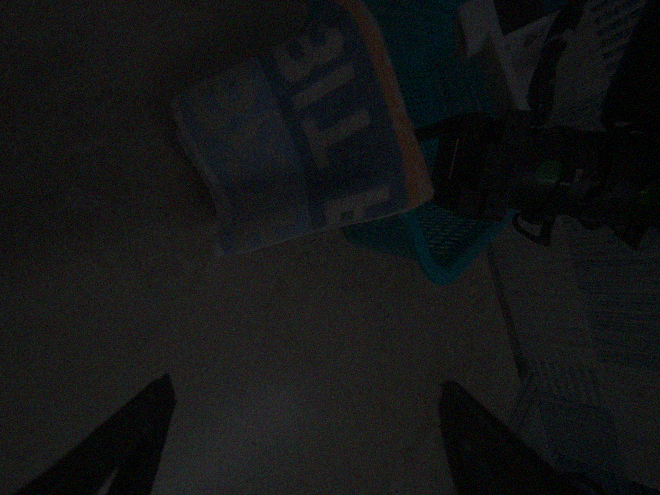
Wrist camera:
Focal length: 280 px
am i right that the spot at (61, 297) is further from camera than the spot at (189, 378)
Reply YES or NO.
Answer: NO
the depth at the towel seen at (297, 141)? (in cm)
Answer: Roughly 19.1 centimeters
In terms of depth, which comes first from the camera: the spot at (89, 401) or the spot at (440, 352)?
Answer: The spot at (89, 401)
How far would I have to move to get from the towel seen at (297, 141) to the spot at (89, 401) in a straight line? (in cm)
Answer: Roughly 20.1 centimeters
